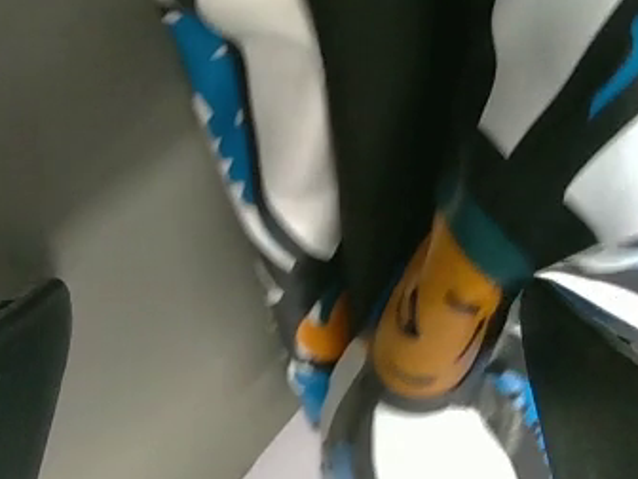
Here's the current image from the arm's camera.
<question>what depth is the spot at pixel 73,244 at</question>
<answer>155 mm</answer>
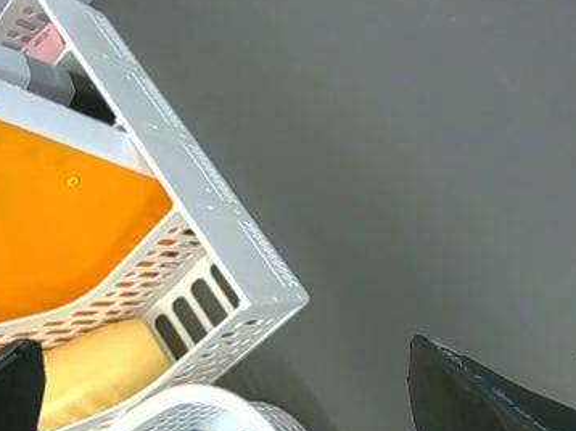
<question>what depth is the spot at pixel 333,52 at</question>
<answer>467 mm</answer>
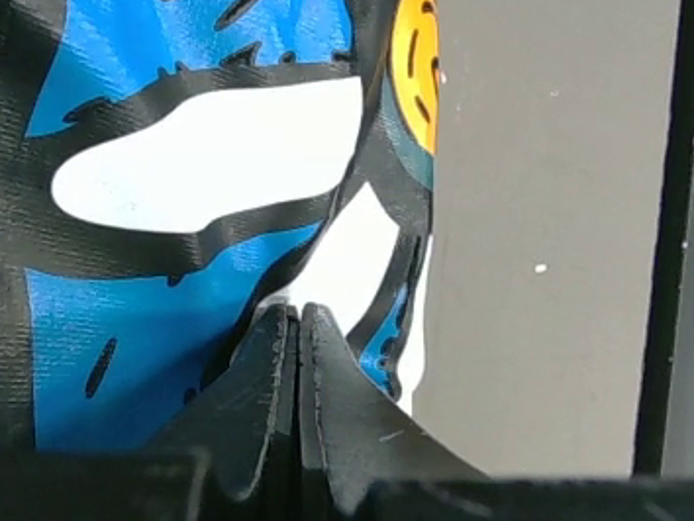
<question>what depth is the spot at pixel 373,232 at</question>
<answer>155 mm</answer>
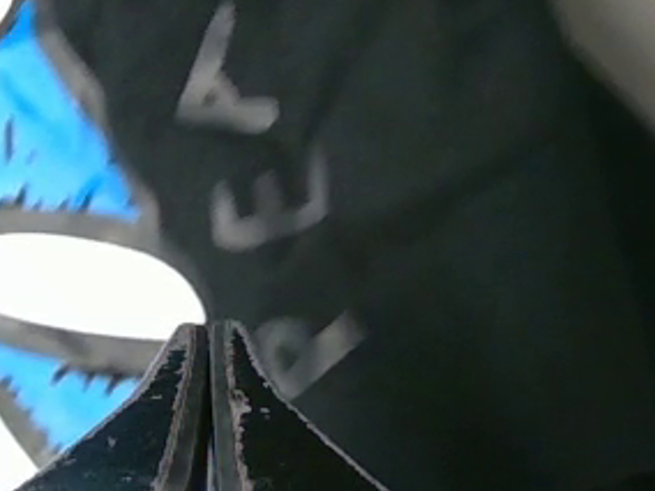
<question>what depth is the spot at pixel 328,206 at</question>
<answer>167 mm</answer>
